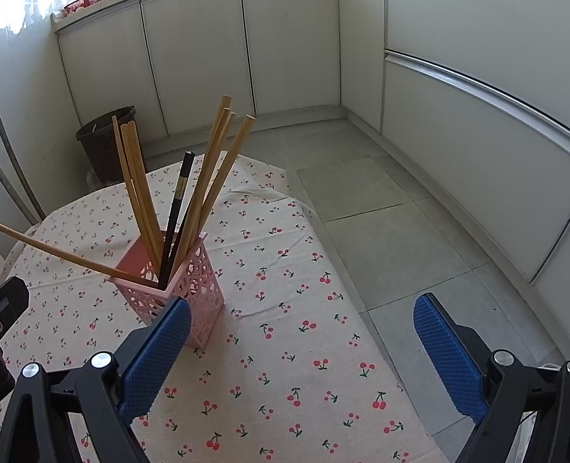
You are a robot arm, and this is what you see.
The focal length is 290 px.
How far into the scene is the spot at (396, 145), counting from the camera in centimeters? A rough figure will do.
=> Roughly 90 cm.
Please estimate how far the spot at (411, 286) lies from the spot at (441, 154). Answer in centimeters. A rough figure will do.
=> Roughly 37 cm.
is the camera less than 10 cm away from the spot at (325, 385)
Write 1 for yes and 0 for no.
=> 0
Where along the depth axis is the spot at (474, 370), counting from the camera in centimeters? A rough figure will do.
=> Roughly 6 cm.
